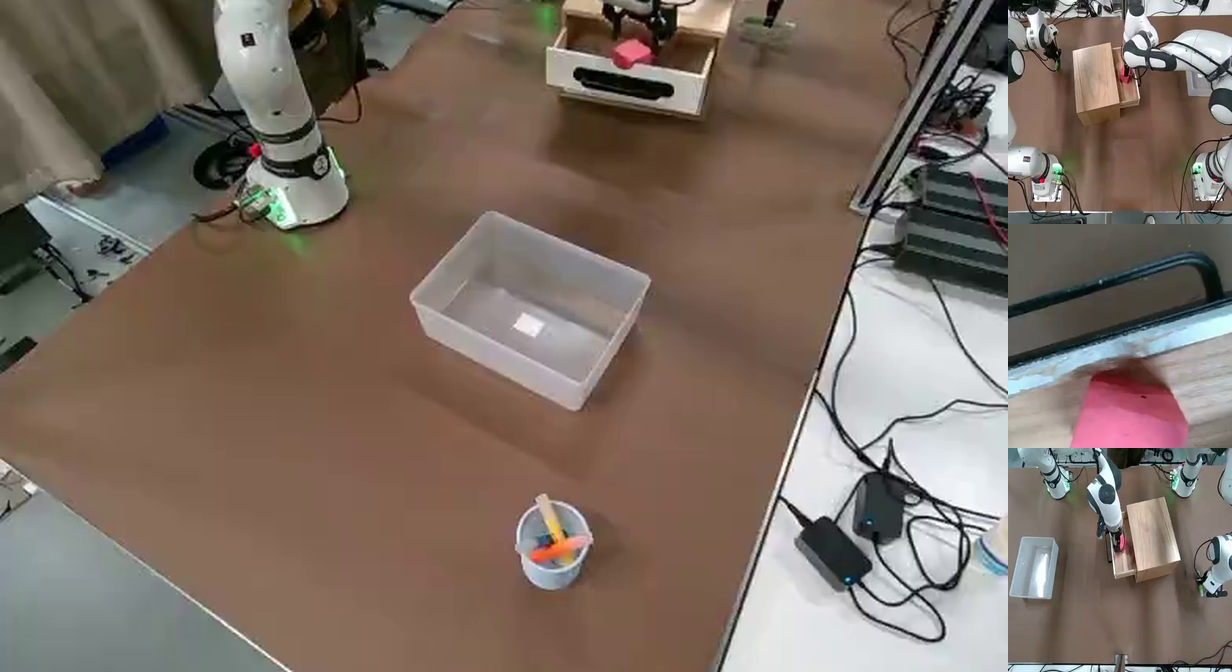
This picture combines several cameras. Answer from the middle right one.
Query: Tell me how far into the scene the dark handle at (1079, 291) sits, measured from the camera.
Result: Roughly 16.7 centimetres
Query: How far does the camera sit from the spot at (1134, 297)?
Result: Roughly 31.5 centimetres
Query: Of the spot at (1215, 399) and the spot at (1014, 267), which is a longer way from the camera?
Result: The spot at (1014, 267)
Query: Checking: how far is the spot at (1081, 235) from my camera right now?
Result: Roughly 30.2 centimetres
